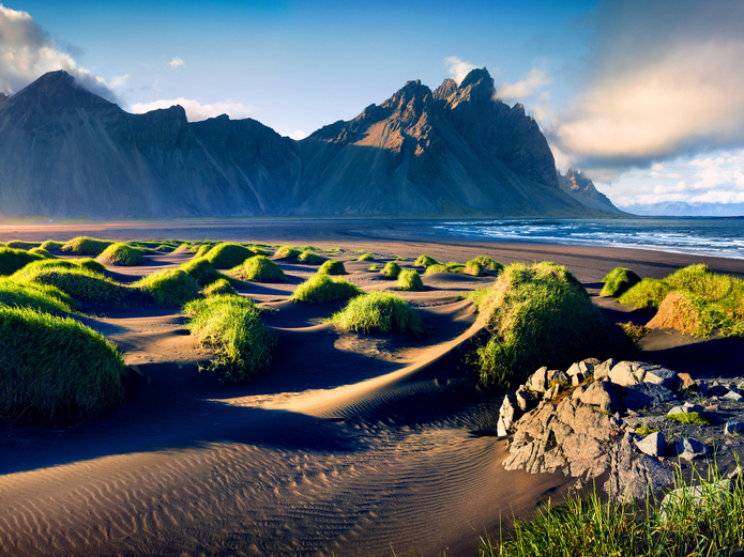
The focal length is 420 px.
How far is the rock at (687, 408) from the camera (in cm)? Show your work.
Endpoints: (667, 412), (703, 410)
True size ≈ 36.4 cm
Size in the image = √((703 - 667)² + (412 - 410)²) = 36 px
Depth = focal length · true size / size in the image = 420 · 36.4 / 36 = 424.7 cm
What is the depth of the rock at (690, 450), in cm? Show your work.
Endpoints: (673, 442), (705, 456)
True size ≈ 28.3 cm
Size in the image = √((705 - 673)² + (456 - 442)²) = 35 px
Depth = focal length · true size / size in the image = 420 · 28.3 / 35 = 339.6 cm
